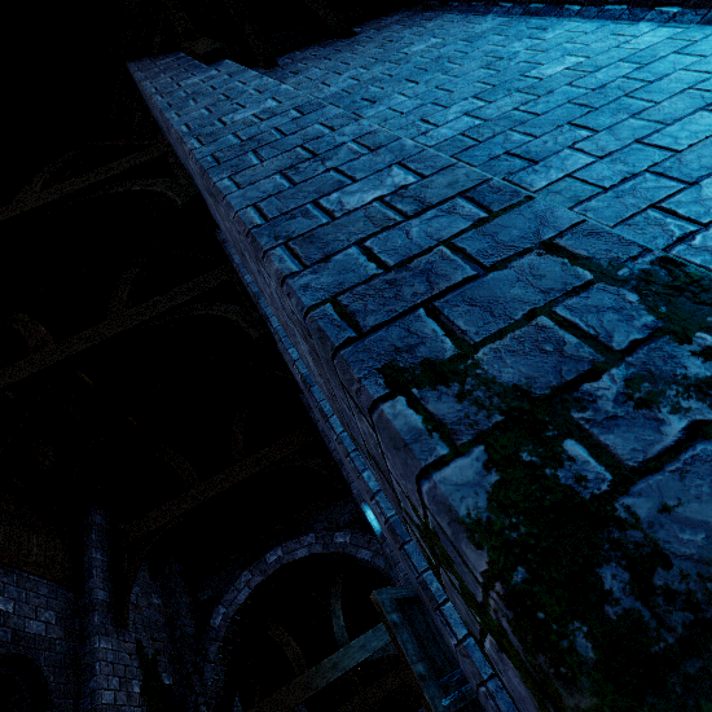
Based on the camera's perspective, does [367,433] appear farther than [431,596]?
No

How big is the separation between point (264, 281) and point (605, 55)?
265 centimetres

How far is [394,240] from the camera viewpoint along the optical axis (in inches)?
49.0

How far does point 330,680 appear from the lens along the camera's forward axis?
8.44m

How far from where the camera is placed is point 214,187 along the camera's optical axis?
186 centimetres

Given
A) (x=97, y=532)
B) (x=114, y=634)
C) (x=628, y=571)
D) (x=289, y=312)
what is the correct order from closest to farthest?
(x=628, y=571)
(x=289, y=312)
(x=114, y=634)
(x=97, y=532)

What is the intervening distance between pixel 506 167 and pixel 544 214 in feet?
3.15

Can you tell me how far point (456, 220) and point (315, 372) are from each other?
30.9 inches

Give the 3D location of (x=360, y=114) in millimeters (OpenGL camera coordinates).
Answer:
(30, 1661, -2900)

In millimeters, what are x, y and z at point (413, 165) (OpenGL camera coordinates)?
(212, 703, -1549)

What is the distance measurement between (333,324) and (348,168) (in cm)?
89

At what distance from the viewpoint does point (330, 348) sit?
3.29 ft

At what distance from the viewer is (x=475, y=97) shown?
2.65 metres

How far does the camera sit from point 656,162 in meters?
1.74

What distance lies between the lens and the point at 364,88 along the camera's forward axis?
3.27m

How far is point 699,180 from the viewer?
160cm

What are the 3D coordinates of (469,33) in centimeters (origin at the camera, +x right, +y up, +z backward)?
(98, 280, -368)

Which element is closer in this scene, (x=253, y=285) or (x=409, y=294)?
(x=409, y=294)

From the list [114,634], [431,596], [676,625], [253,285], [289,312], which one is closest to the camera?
[676,625]

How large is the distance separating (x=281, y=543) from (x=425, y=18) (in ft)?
33.2

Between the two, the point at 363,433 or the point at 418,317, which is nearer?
the point at 418,317

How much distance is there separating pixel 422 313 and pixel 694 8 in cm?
336

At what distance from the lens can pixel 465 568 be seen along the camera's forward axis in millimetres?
734
